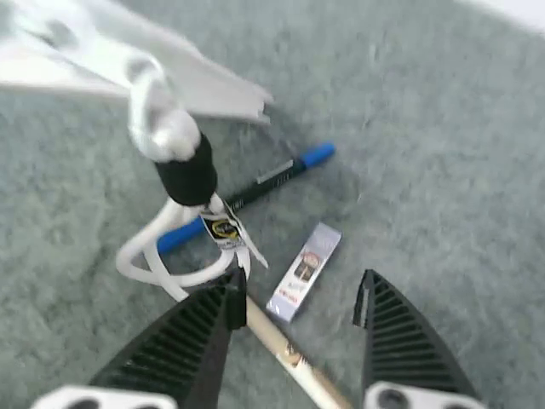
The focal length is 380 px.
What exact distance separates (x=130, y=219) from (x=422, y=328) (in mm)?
203

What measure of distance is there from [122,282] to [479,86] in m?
0.325

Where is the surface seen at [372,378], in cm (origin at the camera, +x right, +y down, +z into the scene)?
(1.9, 3.7, 8.1)

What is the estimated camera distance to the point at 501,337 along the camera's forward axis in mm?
224

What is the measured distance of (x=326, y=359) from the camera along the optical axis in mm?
219

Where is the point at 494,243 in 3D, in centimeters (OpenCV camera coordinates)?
(14.0, 2.5, 25.3)

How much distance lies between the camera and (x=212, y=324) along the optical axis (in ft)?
0.336

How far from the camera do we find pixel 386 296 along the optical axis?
110 mm

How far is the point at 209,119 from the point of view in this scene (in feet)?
0.999

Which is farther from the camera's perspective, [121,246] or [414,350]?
[121,246]

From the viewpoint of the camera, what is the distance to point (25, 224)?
24.6 cm

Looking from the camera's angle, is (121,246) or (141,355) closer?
(141,355)

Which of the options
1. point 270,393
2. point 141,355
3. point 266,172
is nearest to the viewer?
point 141,355

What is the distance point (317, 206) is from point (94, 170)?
0.154 metres

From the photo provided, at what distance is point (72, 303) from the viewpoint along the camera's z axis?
0.745 feet

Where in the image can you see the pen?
[272,175]

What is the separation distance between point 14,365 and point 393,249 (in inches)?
9.17

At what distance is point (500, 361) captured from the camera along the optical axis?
0.219m
